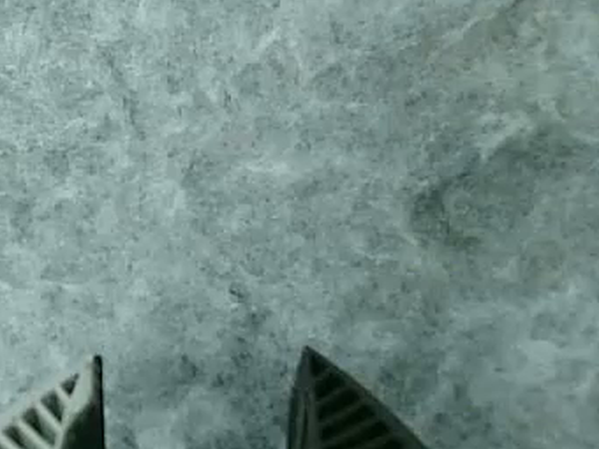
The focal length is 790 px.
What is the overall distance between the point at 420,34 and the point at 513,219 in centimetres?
4.1

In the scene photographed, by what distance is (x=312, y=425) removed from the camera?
0.369ft

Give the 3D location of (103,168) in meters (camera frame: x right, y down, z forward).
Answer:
(-0.037, -0.011, 0.150)

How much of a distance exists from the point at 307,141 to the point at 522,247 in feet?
0.147

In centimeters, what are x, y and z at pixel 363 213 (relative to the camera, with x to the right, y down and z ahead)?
(1.2, -0.2, 15.4)

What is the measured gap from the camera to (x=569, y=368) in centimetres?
15.0

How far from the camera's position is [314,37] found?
0.163m

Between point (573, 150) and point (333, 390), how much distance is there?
73mm

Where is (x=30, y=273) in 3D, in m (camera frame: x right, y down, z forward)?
(-0.050, 0.009, 0.143)

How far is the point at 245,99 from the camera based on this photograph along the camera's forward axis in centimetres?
15.8

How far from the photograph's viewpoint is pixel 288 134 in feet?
0.513

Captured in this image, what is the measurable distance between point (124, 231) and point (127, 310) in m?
0.015

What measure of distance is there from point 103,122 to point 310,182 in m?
0.042

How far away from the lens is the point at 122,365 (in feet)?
0.460

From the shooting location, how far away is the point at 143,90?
0.156 m

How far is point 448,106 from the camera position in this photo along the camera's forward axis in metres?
0.162

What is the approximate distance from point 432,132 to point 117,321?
71mm

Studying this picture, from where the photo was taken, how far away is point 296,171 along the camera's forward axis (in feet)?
0.507
